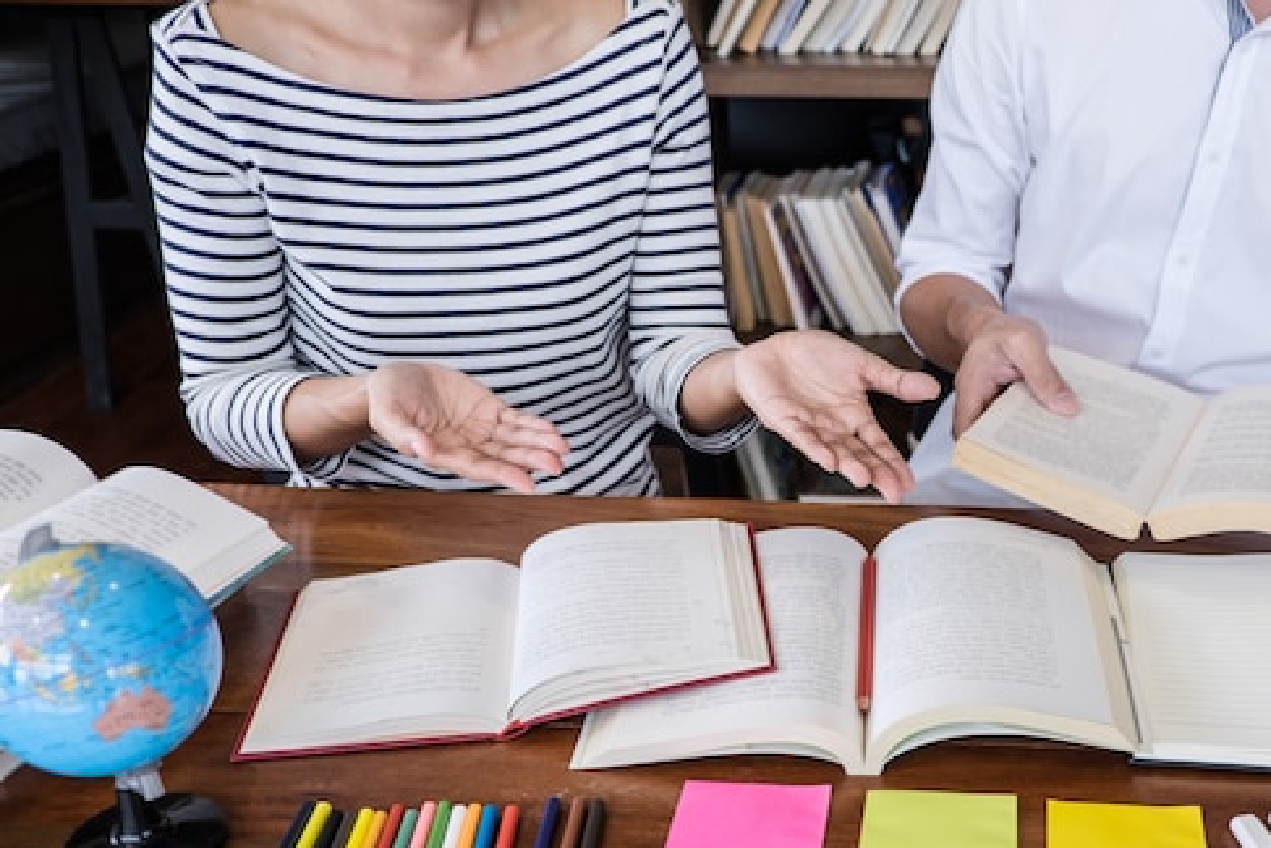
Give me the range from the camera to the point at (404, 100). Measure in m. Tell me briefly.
Depth: 1.58 m.
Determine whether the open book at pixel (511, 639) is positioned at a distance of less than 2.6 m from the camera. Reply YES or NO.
YES
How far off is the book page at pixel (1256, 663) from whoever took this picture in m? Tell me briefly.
The book page at pixel (1256, 663) sits about 1.24 m away.
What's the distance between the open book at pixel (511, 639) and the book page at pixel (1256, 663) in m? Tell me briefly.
0.41 m
